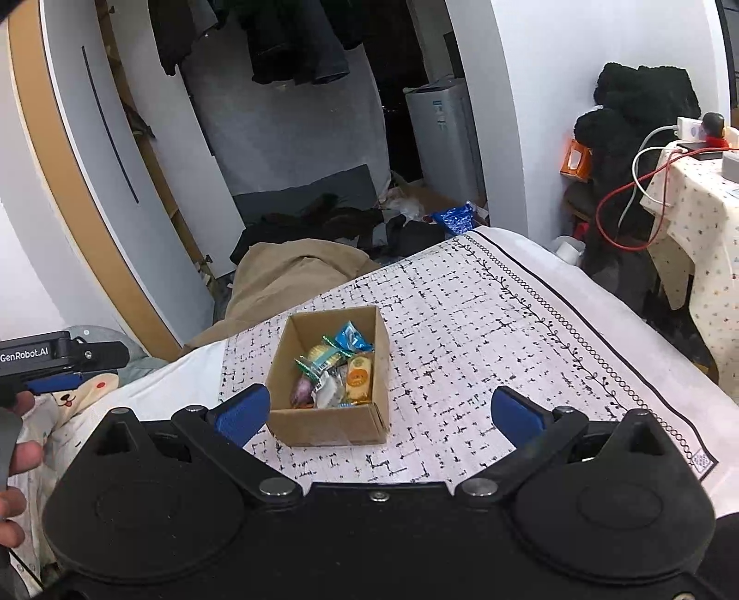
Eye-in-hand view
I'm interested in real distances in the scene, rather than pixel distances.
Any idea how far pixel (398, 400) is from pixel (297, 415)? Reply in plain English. Just about 16.2cm.
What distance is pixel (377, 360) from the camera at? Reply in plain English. Looks like 45.4cm.
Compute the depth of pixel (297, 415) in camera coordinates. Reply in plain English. Roughly 39.4cm.
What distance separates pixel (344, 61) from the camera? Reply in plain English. About 111.6cm from the camera.
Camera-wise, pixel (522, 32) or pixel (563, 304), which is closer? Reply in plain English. It's pixel (563, 304).
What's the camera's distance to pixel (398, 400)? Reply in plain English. Around 49.5cm.
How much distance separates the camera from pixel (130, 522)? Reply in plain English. Roughly 3.7cm.
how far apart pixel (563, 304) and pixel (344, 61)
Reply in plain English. Roughly 121.3cm.
